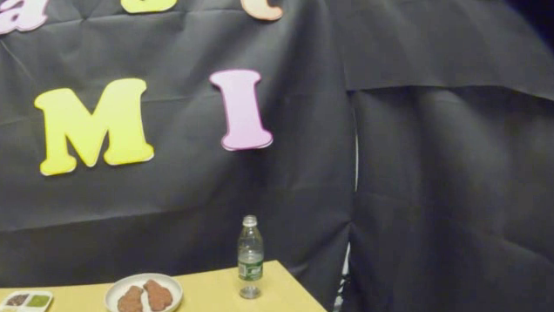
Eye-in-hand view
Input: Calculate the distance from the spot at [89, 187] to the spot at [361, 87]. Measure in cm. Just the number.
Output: 104.8
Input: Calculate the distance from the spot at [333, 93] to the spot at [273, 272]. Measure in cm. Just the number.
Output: 78.3
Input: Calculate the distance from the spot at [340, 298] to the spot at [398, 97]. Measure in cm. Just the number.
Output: 98.5
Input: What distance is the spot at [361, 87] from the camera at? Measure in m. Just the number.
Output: 1.053
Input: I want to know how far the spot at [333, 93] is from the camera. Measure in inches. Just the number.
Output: 43.2
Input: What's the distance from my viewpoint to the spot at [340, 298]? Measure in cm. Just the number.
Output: 113.1
